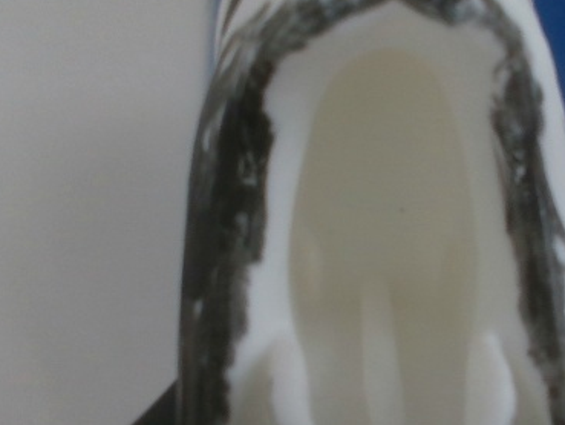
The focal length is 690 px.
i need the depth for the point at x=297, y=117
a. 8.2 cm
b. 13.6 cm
a.
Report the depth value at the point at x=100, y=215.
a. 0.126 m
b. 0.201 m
b.
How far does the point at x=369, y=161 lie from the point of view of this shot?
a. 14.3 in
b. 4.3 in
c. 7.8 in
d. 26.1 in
b.
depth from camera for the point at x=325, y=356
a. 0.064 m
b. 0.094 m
b.
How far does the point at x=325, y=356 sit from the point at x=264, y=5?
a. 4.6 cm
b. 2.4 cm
a.
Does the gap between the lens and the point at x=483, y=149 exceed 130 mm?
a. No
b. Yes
a.
